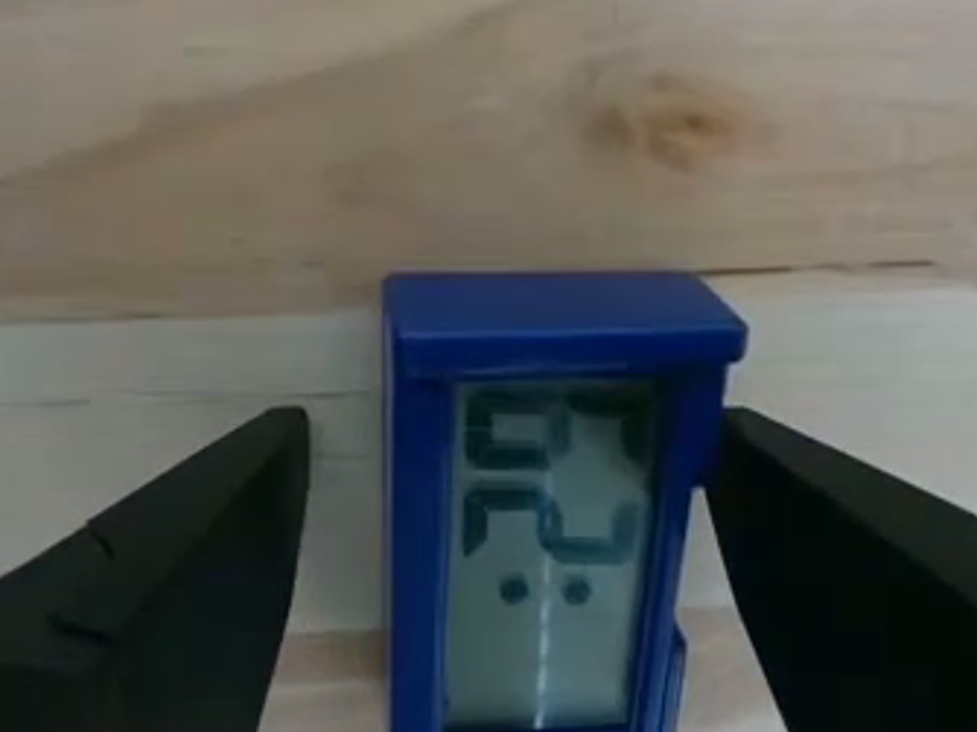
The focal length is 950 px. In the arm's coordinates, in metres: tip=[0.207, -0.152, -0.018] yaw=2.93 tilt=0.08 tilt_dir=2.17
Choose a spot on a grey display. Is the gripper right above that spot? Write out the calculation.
Grey display: at (558, 538)
Spot straight below the gripper: (512, 442)
Offset right in the picture ≈ 0.003 m
Offset up in the picture ≈ -0.003 m
Picture right, in the arm's axes = (cos(yaw), sin(yaw)) = (cos(2.93), sin(2.93)) = (-0.978, 0.210)
Picture up, in the arm's axes = (-sin(yaw), cos(yaw)) = (-0.210, -0.978)
Move = offset right × picture right + offset up × picture up = 0.003 × (-0.978, 0.210) + (-0.003) × (-0.210, -0.978) = (-0.002, 0.004) m
Goal = tip + move = (0.207, -0.152) + (-0.002, 0.004) = (0.205, -0.148) m
Length of the move = √((-0.002)² + 0.004²) = 0.004 m
Lined up (within 0.02 m)? 0.004 < 0.02, so yes
